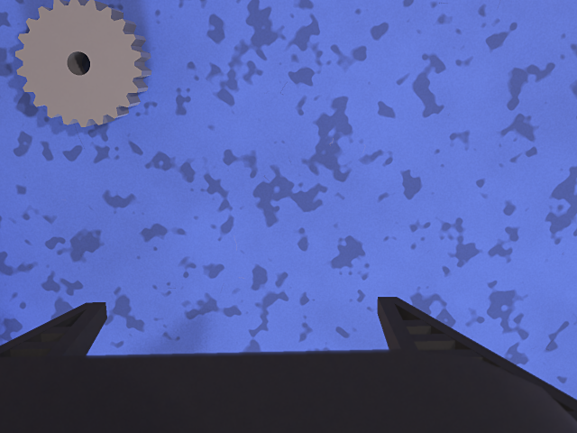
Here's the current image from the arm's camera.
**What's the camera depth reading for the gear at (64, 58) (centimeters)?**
Approx. 21.7 cm

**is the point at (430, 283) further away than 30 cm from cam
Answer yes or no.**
No

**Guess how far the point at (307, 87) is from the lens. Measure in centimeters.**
Approx. 23.4 cm

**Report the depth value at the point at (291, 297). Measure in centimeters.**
Approx. 25.3 cm

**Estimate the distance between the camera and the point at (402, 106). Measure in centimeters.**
Approx. 23.5 cm

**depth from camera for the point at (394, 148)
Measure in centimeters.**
Approx. 23.9 cm

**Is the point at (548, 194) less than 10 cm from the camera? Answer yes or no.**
No

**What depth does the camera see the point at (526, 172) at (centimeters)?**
Approx. 24.0 cm

